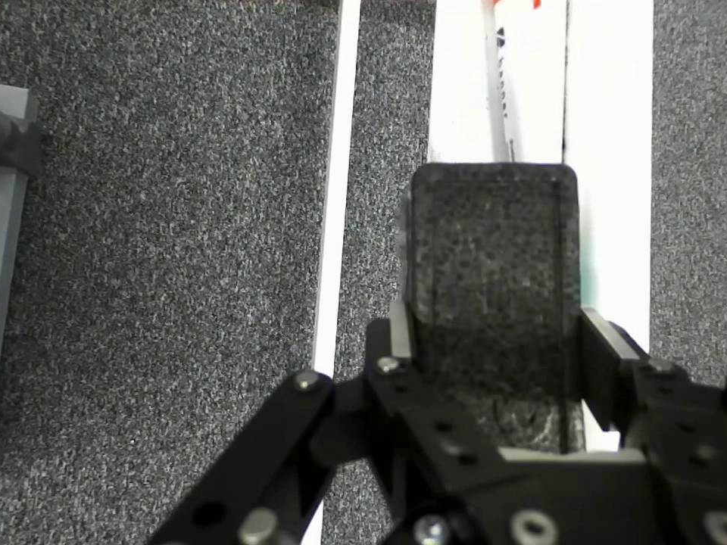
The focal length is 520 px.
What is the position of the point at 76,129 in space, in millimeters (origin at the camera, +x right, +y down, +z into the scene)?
(-484, -243, 901)

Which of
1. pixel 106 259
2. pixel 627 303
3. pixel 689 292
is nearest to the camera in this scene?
pixel 627 303

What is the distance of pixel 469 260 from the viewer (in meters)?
0.157

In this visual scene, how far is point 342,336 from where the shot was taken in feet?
3.229

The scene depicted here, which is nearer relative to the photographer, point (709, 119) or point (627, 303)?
point (627, 303)

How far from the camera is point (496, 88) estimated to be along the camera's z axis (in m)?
0.213

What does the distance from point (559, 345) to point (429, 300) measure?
0.041 m

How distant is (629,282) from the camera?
0.203 meters

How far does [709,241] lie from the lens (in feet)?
4.078

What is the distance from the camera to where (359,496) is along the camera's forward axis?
964 mm

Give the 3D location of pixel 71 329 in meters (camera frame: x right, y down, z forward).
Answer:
(-0.475, 0.094, 0.872)

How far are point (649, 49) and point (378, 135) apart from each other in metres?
0.849

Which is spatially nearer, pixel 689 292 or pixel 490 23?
pixel 490 23

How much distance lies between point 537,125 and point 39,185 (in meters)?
0.903

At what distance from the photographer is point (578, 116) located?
0.222 meters

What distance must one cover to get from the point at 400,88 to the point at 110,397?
78.7cm

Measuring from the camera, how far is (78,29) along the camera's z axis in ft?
3.007

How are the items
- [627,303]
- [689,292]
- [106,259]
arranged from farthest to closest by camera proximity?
[689,292] → [106,259] → [627,303]

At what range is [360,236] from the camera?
1.012m

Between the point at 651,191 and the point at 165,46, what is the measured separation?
3.613 feet

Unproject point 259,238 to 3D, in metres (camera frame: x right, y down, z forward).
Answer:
(-0.189, -0.062, 0.961)

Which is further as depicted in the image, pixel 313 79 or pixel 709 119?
pixel 709 119

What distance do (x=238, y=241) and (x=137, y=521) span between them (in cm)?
49.5
